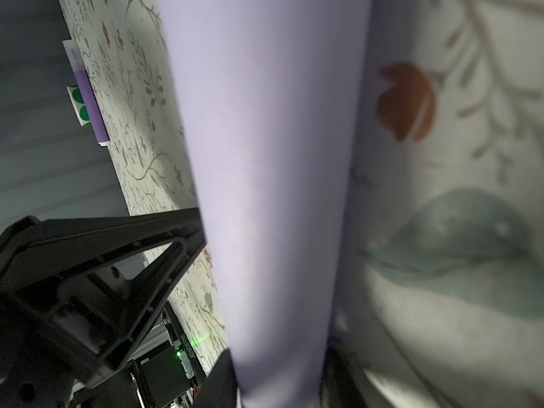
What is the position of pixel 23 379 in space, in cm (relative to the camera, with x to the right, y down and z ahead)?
(-9.1, 6.0, 11.7)

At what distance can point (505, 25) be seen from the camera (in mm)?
34

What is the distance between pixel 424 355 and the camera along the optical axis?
0.062 metres

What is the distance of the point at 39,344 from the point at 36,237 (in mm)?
39

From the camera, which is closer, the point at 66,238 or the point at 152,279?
the point at 66,238

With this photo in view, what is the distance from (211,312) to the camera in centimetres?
24.1

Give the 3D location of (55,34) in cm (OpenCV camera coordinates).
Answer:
(-33.0, -24.2, 46.6)

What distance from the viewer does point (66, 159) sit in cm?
54.5

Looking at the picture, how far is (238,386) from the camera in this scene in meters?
0.085

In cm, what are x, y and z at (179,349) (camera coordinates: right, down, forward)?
(-13.5, 19.8, 45.7)

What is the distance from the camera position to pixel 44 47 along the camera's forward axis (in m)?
0.465

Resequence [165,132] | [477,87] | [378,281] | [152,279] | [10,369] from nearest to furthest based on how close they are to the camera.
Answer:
[477,87], [378,281], [10,369], [152,279], [165,132]

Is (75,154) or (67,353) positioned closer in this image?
(67,353)

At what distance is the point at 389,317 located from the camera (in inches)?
2.61

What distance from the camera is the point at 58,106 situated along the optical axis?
0.506 m

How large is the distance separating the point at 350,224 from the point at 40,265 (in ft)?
0.383

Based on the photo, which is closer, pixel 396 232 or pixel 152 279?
pixel 396 232

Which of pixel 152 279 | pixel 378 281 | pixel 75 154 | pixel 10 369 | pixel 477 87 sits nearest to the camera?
pixel 477 87

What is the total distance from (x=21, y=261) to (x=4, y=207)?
0.538 m

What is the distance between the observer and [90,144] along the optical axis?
55.5 centimetres

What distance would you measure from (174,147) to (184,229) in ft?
0.172

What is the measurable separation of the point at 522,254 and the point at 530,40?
2.5cm
